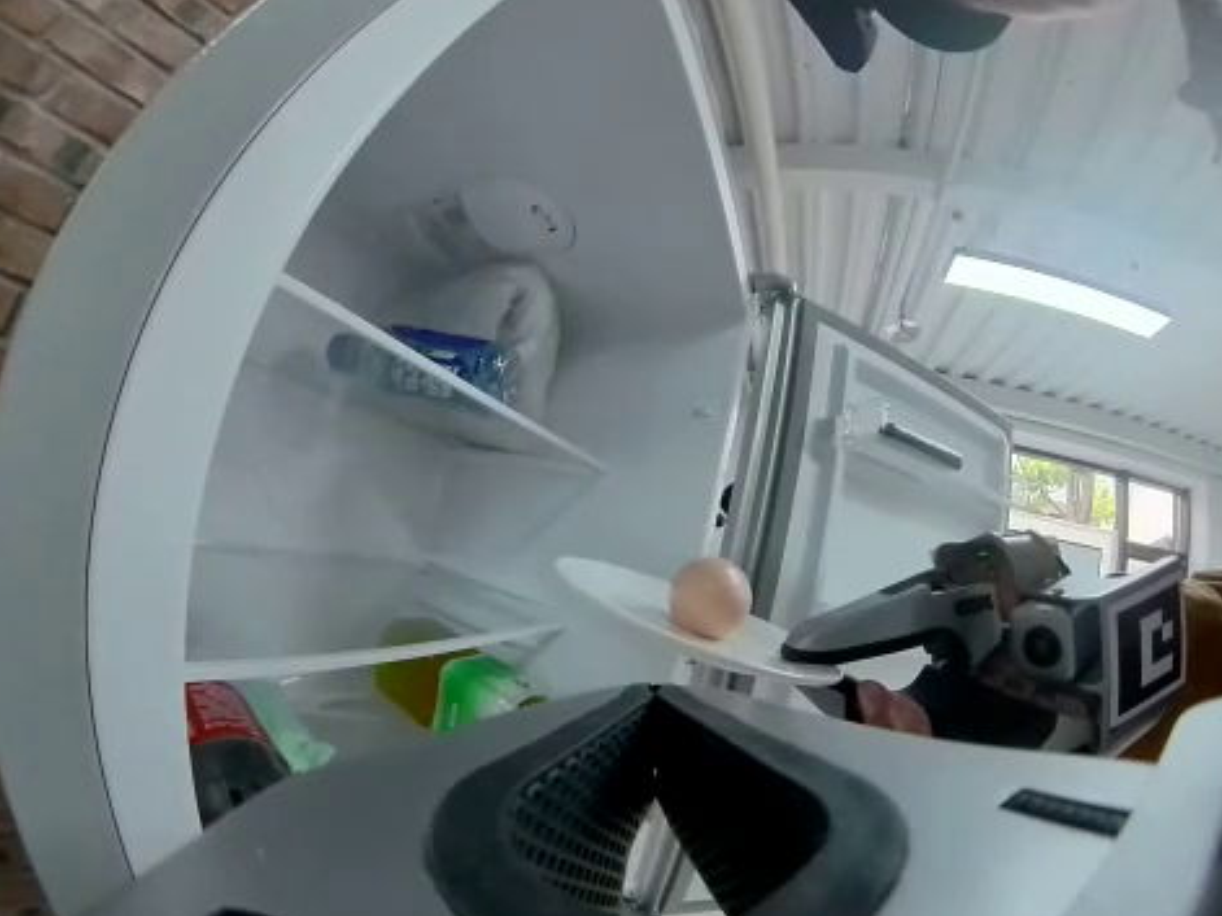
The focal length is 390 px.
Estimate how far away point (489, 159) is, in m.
0.264
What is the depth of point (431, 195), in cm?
30.9
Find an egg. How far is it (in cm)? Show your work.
Position in the image: (712, 595)
Edges: (670, 598), (751, 598)
Size in the image = 751 - 670 = 81 px
True size ≈ 3.9 cm
Distance from the camera = focal length · true size / size in the image = 390 · 3.9 / 81 = 18.8 cm
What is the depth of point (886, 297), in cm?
224.4
